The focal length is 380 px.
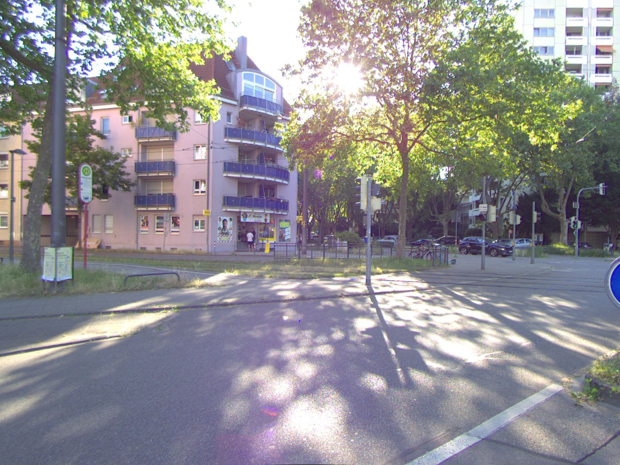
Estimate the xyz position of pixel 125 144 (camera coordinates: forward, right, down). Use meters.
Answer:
(32.84, -15.85, -7.23)

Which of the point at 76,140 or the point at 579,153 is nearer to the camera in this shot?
the point at 76,140

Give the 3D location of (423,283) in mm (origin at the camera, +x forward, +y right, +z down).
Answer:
(12556, 3745, 1598)

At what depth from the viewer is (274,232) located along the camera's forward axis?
115ft

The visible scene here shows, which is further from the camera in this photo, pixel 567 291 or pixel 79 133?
pixel 79 133

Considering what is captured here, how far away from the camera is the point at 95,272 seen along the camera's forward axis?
12.6 metres

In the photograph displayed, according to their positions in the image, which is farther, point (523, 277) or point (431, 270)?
point (431, 270)

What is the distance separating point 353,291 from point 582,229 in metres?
63.7

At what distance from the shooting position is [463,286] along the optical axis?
1188 centimetres

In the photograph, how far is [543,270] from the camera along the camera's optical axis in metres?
17.2

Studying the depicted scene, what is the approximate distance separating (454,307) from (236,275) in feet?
26.5

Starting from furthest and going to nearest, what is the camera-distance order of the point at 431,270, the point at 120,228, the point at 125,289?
the point at 120,228 → the point at 431,270 → the point at 125,289

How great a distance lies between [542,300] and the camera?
947 centimetres

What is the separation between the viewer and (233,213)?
1265 inches

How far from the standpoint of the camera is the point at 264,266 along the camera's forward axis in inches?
693

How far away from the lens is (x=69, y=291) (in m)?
10.0

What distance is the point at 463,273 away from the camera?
1572 cm

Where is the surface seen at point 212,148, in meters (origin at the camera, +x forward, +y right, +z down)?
(30.73, -7.87, -6.47)

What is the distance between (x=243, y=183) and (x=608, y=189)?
44.2 m

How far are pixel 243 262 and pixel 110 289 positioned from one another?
8.91 m

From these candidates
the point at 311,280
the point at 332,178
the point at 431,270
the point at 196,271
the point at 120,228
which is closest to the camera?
the point at 311,280

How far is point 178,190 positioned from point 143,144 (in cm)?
553

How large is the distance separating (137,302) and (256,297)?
2.62 m
